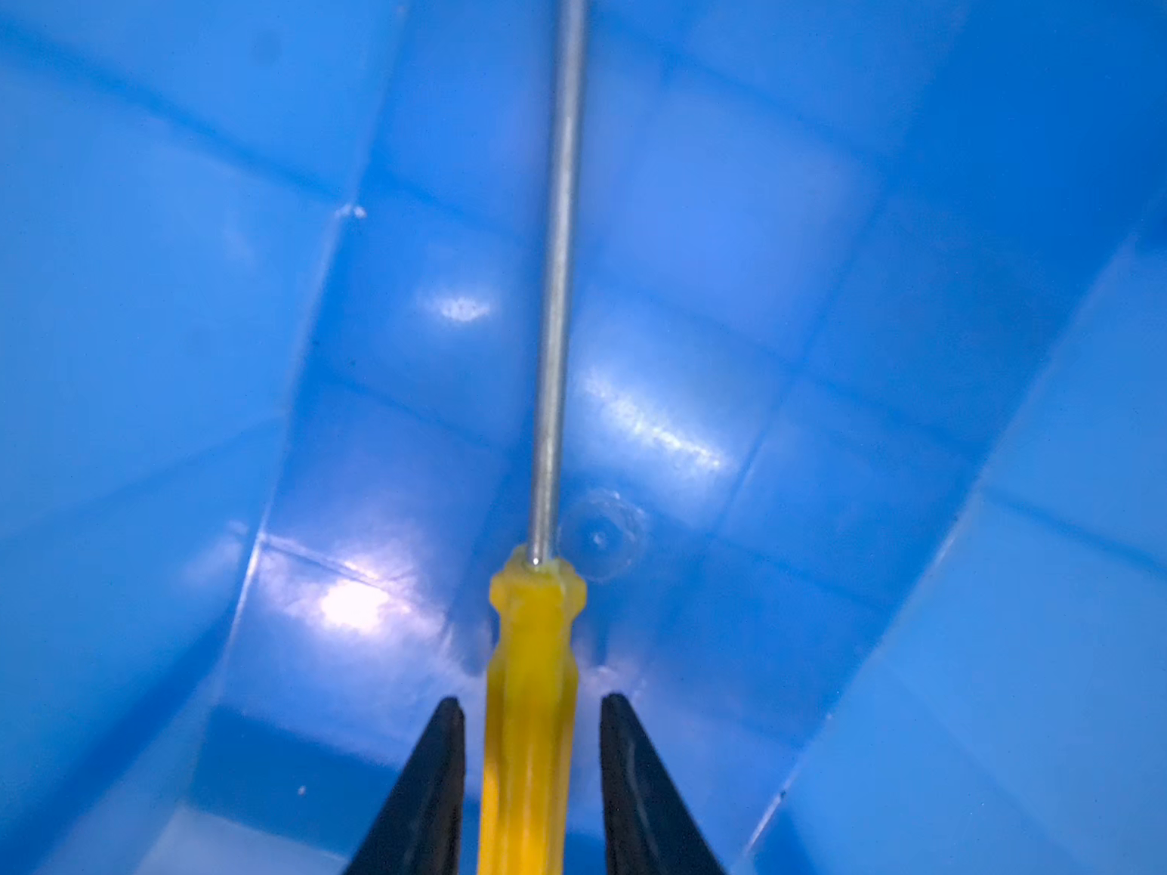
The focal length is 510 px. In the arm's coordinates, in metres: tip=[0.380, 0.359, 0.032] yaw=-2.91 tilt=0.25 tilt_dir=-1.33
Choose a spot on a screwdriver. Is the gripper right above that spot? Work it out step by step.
Screwdriver: at (532, 622)
Spot straight below the gripper: (511, 723)
Offset right in the image ≈ 0.004 m
Offset up in the image ≈ 0.021 m
Image right, in the arm's axes = (cos(yaw), sin(yaw)) = (cos(-2.91), sin(-2.91)) = (-0.973, -0.230)
Image up, in the arm's axes = (-sin(yaw), cos(yaw)) = (0.230, -0.973)
Move = offset right × image right + offset up × image up = 0.004 × (-0.973, -0.230) + 0.021 × (0.230, -0.973) = (0.001, -0.021) m
Goal = tip + move = (0.380, 0.359) + (0.001, -0.021) = (0.381, 0.338) m
Length of the move = √(0.001² + (-0.021)²) = 0.021 m
Lined up (within 0.02 m)? 0.021 ≥ 0.02, so no
